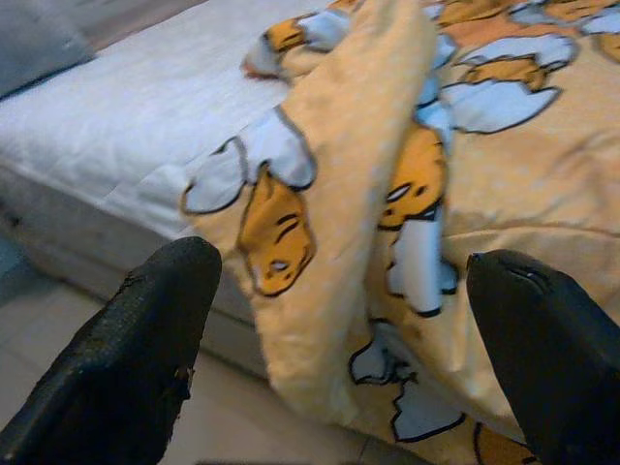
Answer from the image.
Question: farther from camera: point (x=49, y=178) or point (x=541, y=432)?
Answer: point (x=49, y=178)

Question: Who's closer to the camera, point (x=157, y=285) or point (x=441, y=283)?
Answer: point (x=157, y=285)

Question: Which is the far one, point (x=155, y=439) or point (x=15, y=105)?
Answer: point (x=15, y=105)

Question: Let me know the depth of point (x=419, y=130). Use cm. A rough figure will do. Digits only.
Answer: 40

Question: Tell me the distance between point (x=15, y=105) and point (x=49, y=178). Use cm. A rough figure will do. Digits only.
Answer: 32

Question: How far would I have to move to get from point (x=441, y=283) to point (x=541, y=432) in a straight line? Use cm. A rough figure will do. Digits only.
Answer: 30

